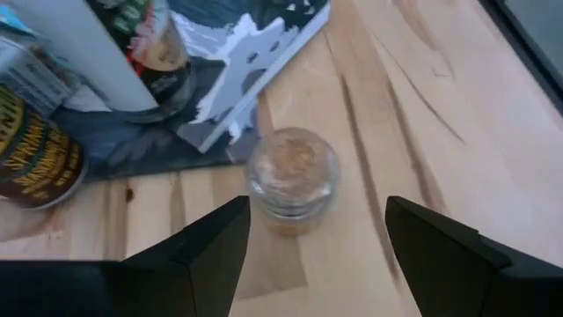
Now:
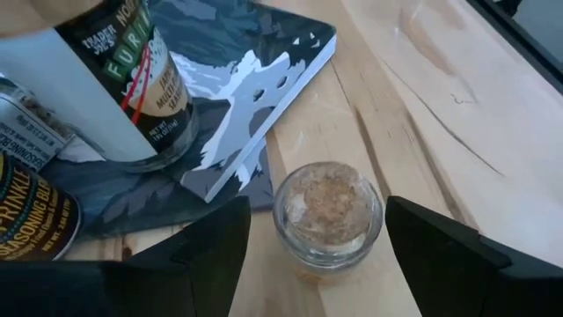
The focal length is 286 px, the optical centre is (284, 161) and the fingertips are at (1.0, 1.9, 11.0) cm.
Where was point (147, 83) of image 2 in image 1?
[150, 38]
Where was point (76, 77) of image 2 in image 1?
[89, 30]
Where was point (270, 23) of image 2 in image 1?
out of view
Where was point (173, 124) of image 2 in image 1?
[173, 79]
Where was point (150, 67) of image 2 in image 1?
[153, 23]
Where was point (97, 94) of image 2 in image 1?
[106, 46]
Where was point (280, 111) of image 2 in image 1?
[271, 73]
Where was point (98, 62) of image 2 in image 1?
[108, 17]
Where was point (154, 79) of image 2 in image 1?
[156, 35]
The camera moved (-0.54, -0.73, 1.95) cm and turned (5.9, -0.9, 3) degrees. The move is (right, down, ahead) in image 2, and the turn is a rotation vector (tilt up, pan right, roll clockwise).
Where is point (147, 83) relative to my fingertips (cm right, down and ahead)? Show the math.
Match in image 1: (150, 38)
Lens distortion: small
With the camera's turn undone = (150, 38) rotated by (-5.9, 0.9, -3) degrees = (155, 79)
Disparity in x = 155 - 147 = 8 px, too small to triangulate
Depth by eye ~ 11.8 cm
Right of the camera = (x - centre x) * depth / focal length = (147 - 284) * 11.8 / 286 = -5.7 cm
Down from the camera = (y - centre y) * depth / focal length = (83 - 161) * 11.8 / 286 = -3.2 cm
Offset = (right, down, depth) - fingertips = (-5.7, -3.2, 11.8) - (1.0, 1.9, 11.0) = (-6.7, -5.1, 0.8) cm
Would closing now pinch that exact spot? no
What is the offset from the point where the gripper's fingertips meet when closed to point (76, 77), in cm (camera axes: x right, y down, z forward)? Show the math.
Match in image 1: (89, 30)
Lens distortion: small, but the shift is too small to rely on once the turn is undone
Depth by eye ~ 9.8 cm
Right of the camera = (x - centre x) * depth / focal length = (76 - 284) * 9.8 / 286 = -7.1 cm
Down from the camera = (y - centre y) * depth / focal length = (77 - 161) * 9.8 / 286 = -2.9 cm
Offset = (right, down, depth) - fingertips = (-7.1, -2.9, 9.8) - (1.0, 1.9, 11.0) = (-8.1, -4.8, -1.2) cm
Would closing now pinch that exact spot? no
